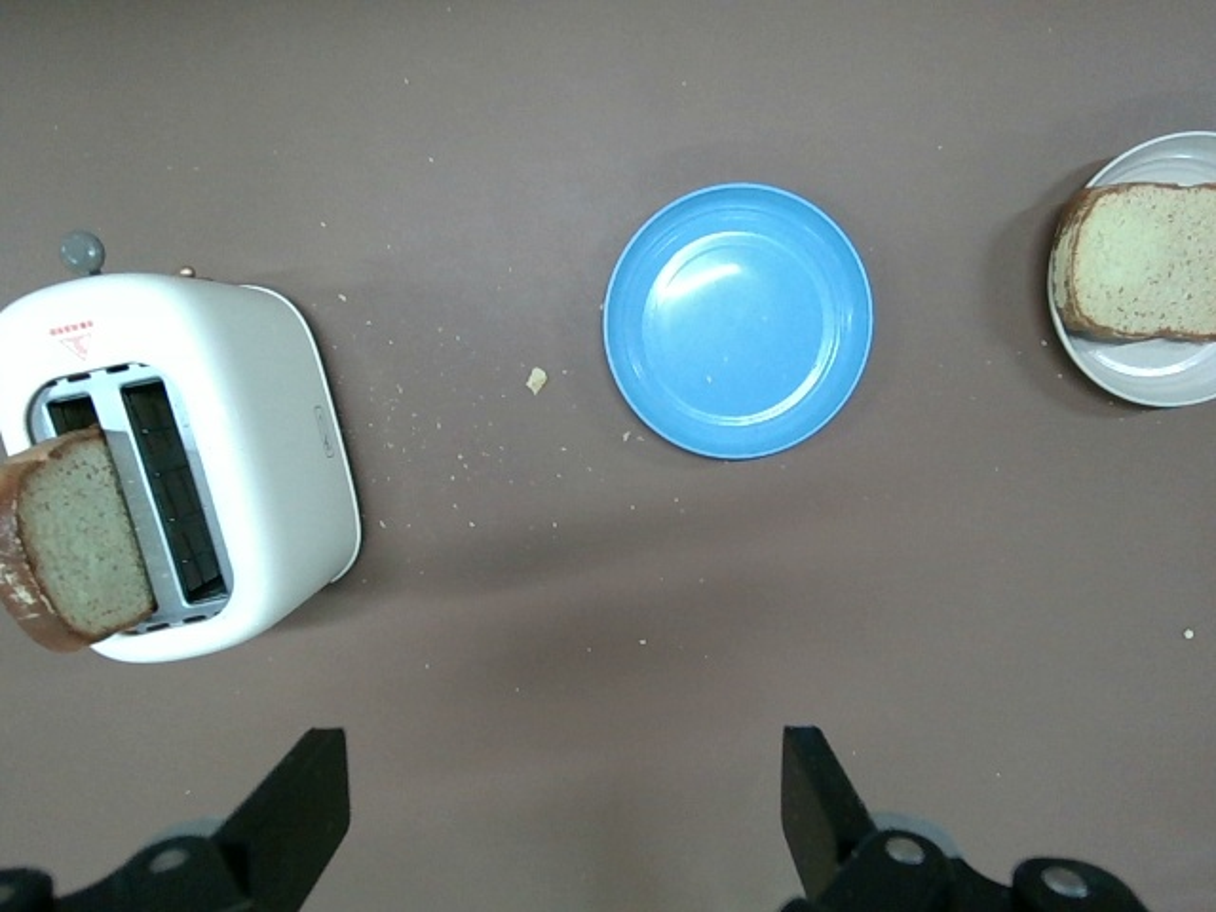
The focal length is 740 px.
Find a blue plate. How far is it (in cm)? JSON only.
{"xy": [741, 304], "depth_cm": 55.2}
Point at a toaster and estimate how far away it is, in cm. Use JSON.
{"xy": [196, 371], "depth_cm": 40.1}
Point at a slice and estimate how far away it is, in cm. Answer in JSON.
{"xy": [73, 578], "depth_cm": 36.6}
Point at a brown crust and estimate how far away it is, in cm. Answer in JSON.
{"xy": [23, 597], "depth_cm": 34.4}
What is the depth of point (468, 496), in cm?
57.7
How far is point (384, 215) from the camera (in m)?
0.545
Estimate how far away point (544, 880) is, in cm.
62.7
